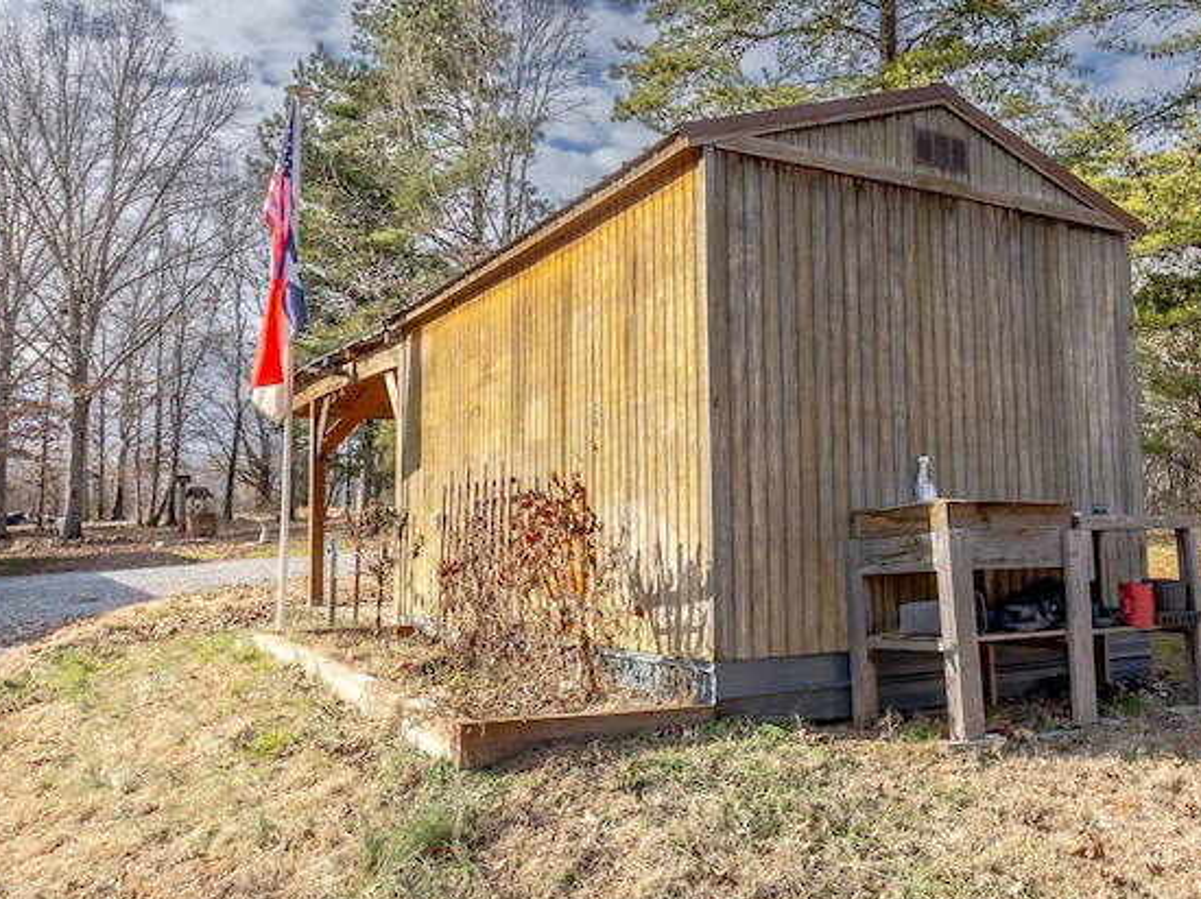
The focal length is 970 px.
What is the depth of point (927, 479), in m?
5.203
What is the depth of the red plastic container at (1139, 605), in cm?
522.7
